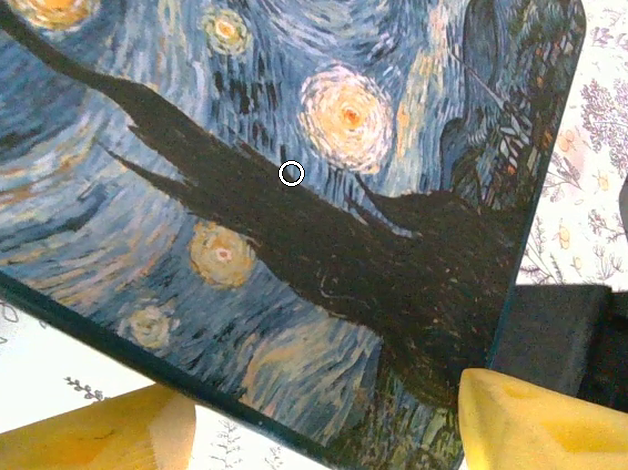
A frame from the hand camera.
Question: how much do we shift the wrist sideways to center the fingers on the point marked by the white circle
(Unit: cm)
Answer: 0.7 cm left

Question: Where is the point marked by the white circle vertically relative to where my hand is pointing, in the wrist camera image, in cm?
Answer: 4.7 cm up

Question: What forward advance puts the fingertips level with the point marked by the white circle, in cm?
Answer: 1.2 cm

